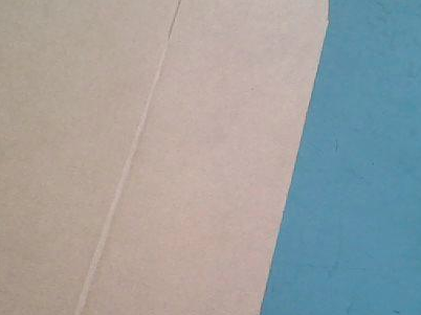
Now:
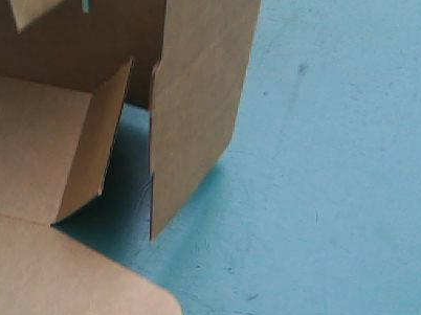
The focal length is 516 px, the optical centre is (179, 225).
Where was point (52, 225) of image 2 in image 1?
hidden
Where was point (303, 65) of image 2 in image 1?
out of view
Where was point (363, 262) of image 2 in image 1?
[384, 193]
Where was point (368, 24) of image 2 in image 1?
out of view
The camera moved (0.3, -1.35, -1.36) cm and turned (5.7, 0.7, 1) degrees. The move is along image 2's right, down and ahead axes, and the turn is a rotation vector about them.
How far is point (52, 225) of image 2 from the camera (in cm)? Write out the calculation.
Match in image 1: hidden, so can't triangulate
Depth ≈ 33.5 cm
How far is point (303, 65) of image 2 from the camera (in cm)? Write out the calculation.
Match in image 1: out of view, so can't triangulate
Depth ≈ 39.7 cm
